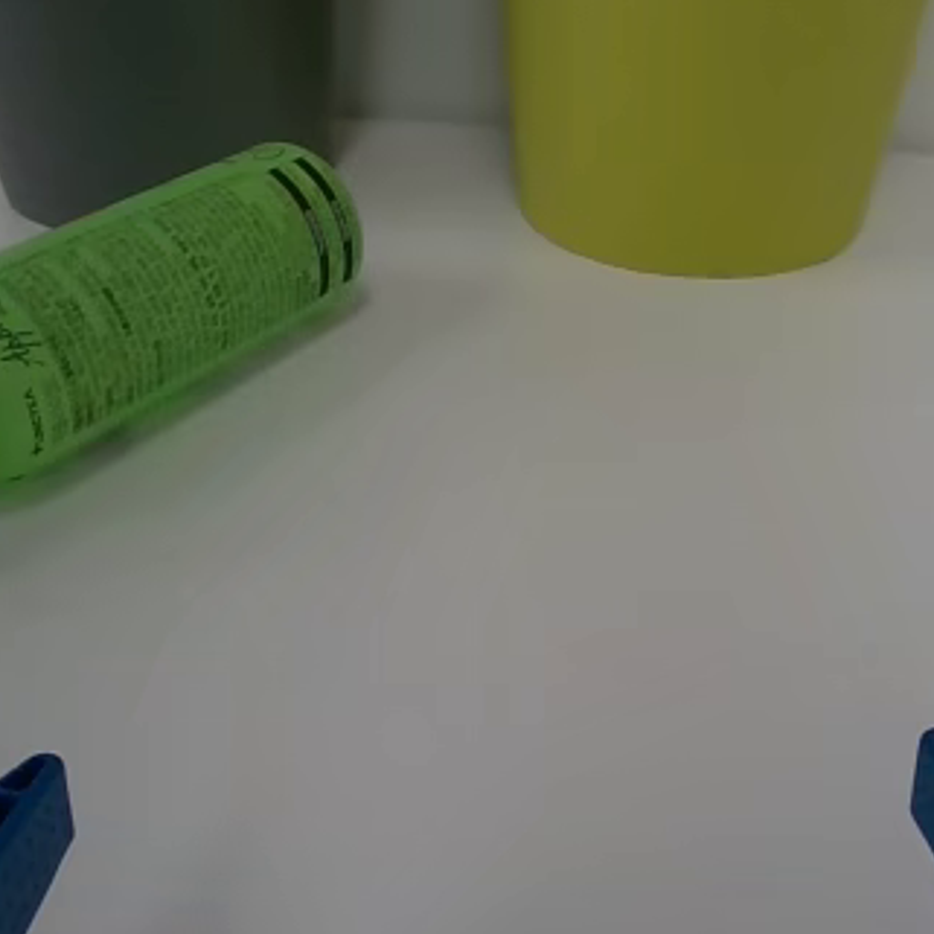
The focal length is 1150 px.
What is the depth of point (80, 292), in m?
0.33
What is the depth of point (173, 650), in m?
0.29
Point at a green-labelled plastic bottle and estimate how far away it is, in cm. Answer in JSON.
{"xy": [106, 315], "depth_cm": 33.3}
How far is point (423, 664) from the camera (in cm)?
28.7
